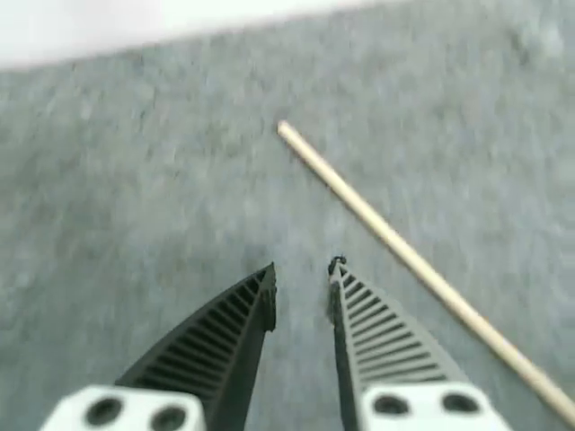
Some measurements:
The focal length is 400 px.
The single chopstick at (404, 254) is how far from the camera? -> 6.7 inches
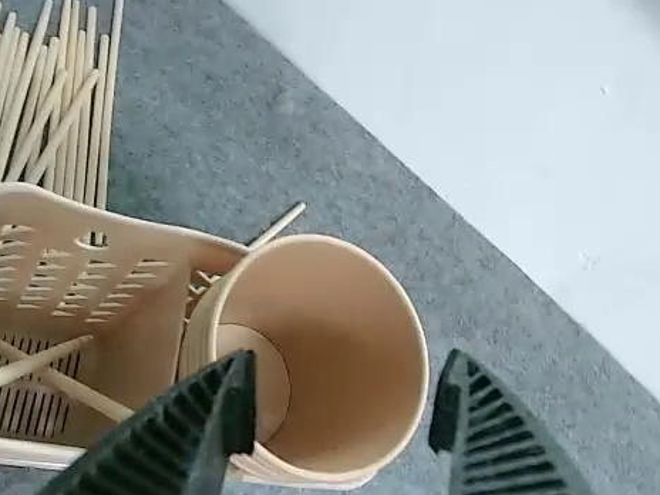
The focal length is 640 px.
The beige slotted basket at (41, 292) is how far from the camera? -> 10.5 inches
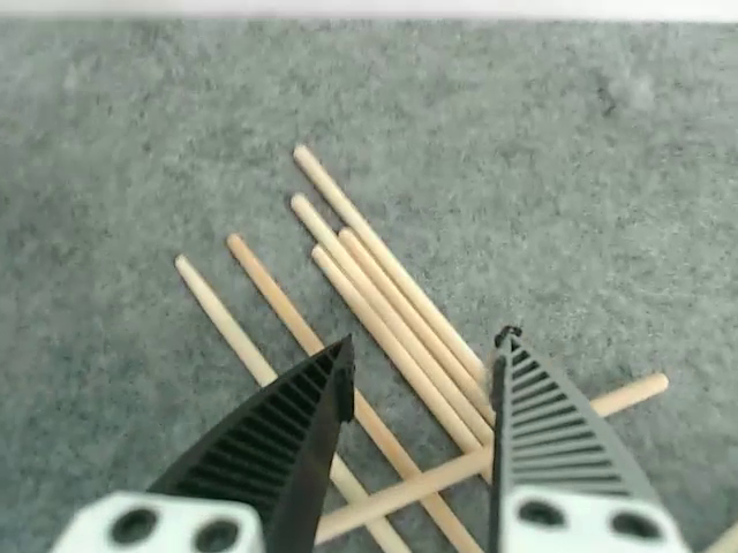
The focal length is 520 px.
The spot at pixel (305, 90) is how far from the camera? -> 8.6 inches
